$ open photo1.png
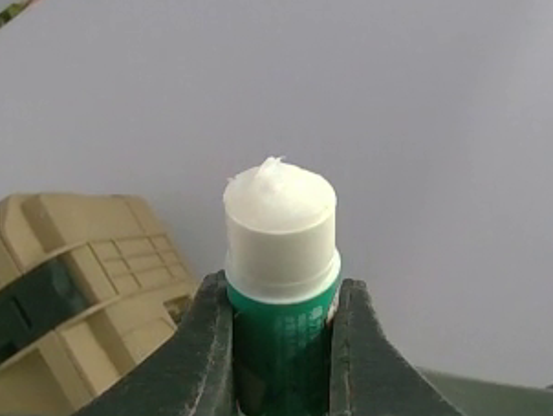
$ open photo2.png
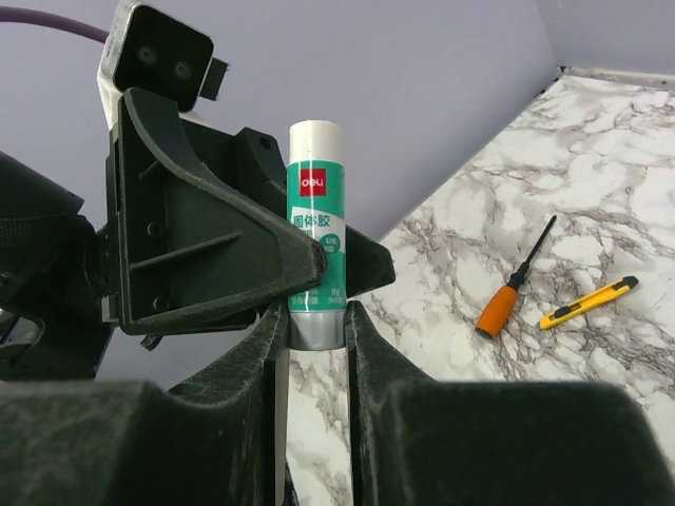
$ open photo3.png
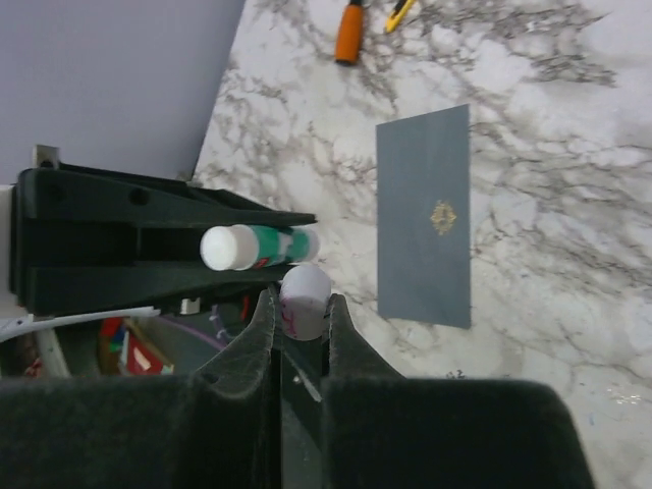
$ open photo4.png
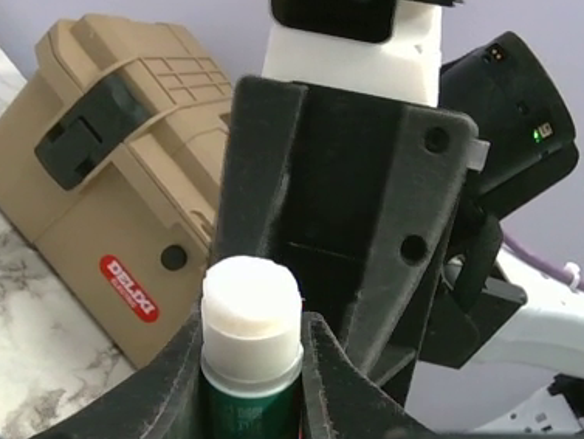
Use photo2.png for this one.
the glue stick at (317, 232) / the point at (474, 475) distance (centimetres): 11
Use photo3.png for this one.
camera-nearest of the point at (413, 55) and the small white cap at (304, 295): small white cap at (304, 295)
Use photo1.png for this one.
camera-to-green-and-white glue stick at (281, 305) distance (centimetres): 12
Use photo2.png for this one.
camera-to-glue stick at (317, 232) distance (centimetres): 13
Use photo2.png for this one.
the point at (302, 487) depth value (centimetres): 51
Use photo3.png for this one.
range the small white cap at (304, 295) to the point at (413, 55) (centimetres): 38
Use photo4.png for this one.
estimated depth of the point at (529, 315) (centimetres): 34
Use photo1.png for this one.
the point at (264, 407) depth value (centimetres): 10
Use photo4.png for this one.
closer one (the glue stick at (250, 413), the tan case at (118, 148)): glue stick
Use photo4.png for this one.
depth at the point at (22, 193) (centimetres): 58
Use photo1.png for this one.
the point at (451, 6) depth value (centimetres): 78
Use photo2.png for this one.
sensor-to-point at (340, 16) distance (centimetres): 57
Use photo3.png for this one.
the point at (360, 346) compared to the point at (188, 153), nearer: point at (360, 346)
